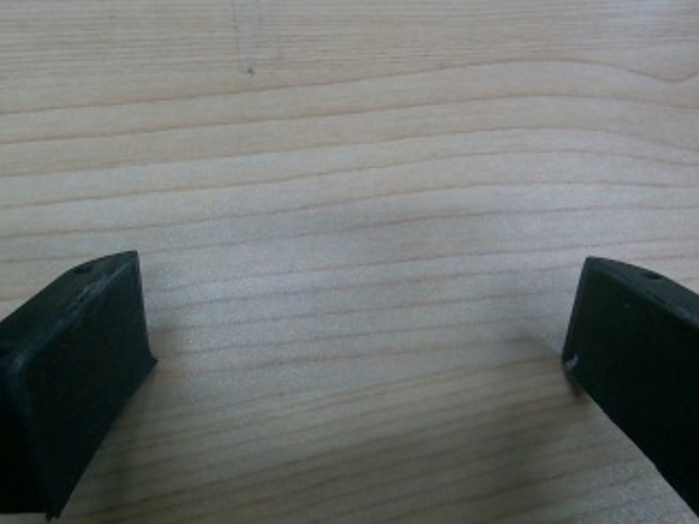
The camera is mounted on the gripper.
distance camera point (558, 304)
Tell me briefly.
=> The camera is 107 mm from point (558, 304).
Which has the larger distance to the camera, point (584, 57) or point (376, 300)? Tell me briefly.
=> I think point (584, 57).
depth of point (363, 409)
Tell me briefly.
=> 94 mm.
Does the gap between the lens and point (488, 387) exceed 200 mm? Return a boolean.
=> false
